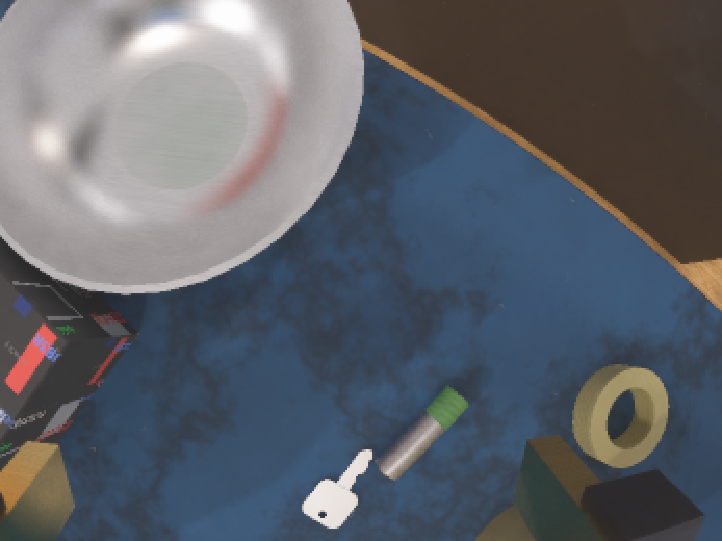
(1) Tell me the distance from the camera to the key seen at [336, 494]. Report lengths in m.
Solution: 0.226 m.
(2) Compare the depth of the bowl seen at [163, 102] and the spot at pixel [643, 28]. Which is farther?
Solution: The spot at pixel [643, 28].
(3) Okay, the spot at pixel [693, 175] versus the battery seen at [421, 433]: which one's closer to the camera?
Solution: The battery seen at [421, 433].
(4) Range to the spot at pixel [668, 78] in m?
Solution: 0.543 m.
(5) Can you tell how far the spot at pixel [46, 438] is from the camera in m?
Solution: 0.195 m.
